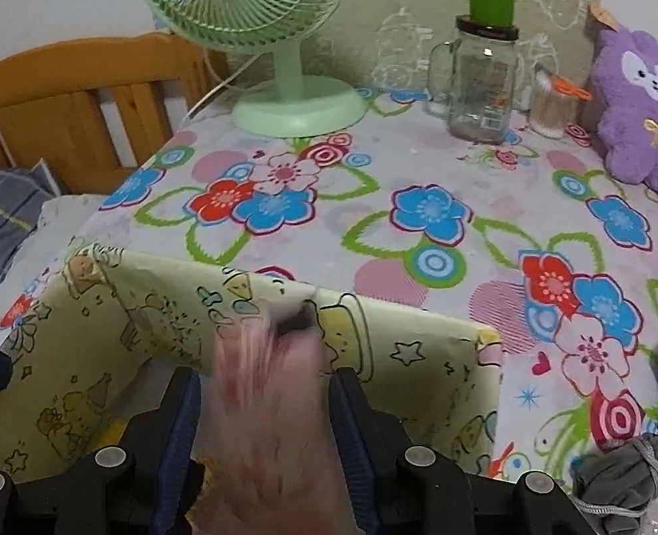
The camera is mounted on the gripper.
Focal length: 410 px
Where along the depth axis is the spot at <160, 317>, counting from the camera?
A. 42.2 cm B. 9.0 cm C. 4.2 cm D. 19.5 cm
D
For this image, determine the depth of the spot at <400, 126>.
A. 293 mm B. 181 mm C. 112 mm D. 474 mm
D
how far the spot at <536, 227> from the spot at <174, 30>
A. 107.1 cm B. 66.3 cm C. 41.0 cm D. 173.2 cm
C
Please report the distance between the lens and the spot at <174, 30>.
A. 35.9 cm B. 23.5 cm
A
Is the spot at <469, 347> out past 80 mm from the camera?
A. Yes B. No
A
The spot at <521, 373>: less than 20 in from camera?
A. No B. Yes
B
